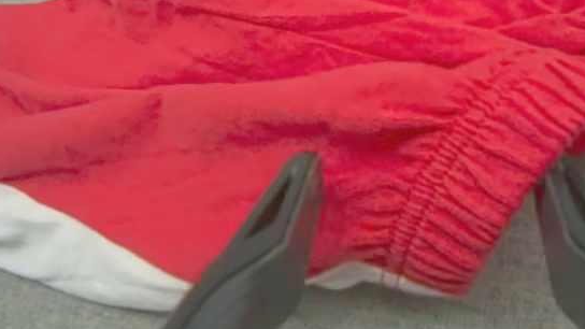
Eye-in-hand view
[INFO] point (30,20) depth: 24.9 centimeters
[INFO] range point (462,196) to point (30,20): 21.7 centimeters
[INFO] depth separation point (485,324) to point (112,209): 5.5 centimeters
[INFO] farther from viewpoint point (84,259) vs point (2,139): point (2,139)
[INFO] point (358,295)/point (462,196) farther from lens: point (358,295)
